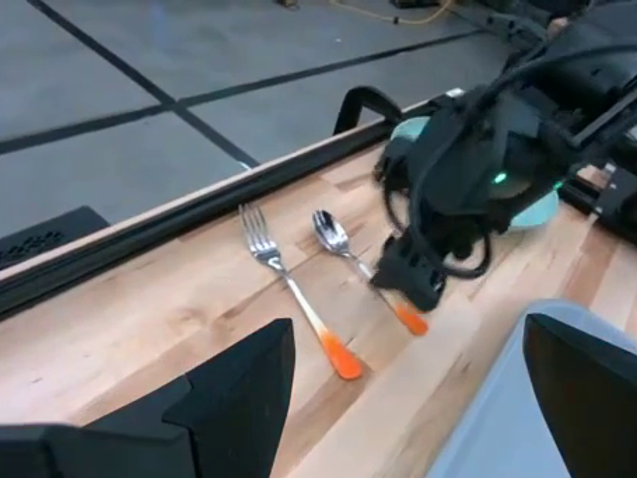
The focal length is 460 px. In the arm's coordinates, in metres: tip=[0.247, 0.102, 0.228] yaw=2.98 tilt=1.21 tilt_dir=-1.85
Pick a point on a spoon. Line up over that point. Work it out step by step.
Spoon: pixel (332, 237)
Where the gripper would land: below the image
Error right in the image ≈ 0.018 m
Error up in the image ≈ 0.307 m
Image right, in the arm's axes = (cos(yaw), sin(yaw)) = (cos(2.98), sin(2.98)) = (-0.987, 0.161)
Image up, in the arm's axes = (-sin(yaw), cos(yaw)) = (-0.161, -0.987)
Move = error right · image right + error up · image up = 0.018 · (-0.987, 0.161) + 0.307 · (-0.161, -0.987) = (-0.067, -0.300) m
Goal = tip + move = (0.247, 0.102) + (-0.067, -0.300) = (0.180, -0.198) m
Length of the move = √((-0.067)² + (-0.300)²) = 0.307 m
Already lined up (within 0.02 m)? 0.307 ≥ 0.02, so no
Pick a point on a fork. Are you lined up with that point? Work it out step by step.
Fork: pixel (261, 244)
Where the gripper would land: below the image
Error right in the image ≈ -0.053 m
Error up in the image ≈ 0.279 m
Image right, in the arm's axes = (cos(yaw), sin(yaw)) = (cos(2.98), sin(2.98)) = (-0.987, 0.161)
Image up, in the arm's axes = (-sin(yaw), cos(yaw)) = (-0.161, -0.987)
Move = error right · image right + error up · image up = -0.053 · (-0.987, 0.161) + 0.279 · (-0.161, -0.987) = (0.007, -0.284) m
Goal = tip + move = (0.247, 0.102) + (0.007, -0.284) = (0.254, -0.182) m
Length of the move = √(0.007² + (-0.284)²) = 0.284 m
Lined up (within 0.02 m)? 0.284 ≥ 0.02, so no
